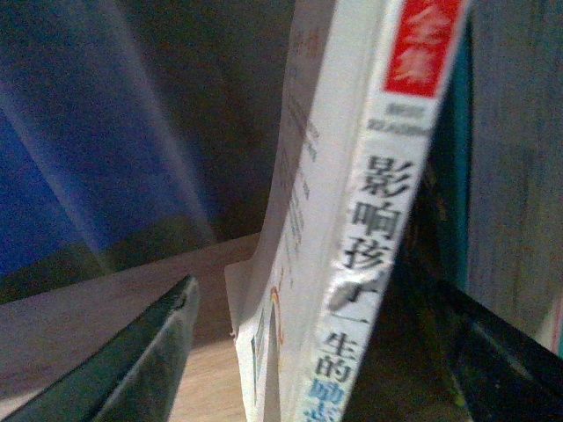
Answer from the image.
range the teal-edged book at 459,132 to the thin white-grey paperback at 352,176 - 5.0 centimeters
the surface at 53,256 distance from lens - 39.5 centimeters
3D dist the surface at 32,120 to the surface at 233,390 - 31.6 centimeters
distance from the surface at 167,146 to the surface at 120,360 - 32.1 centimeters
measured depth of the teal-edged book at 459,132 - 9.0 centimeters
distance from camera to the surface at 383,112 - 5.4 centimeters
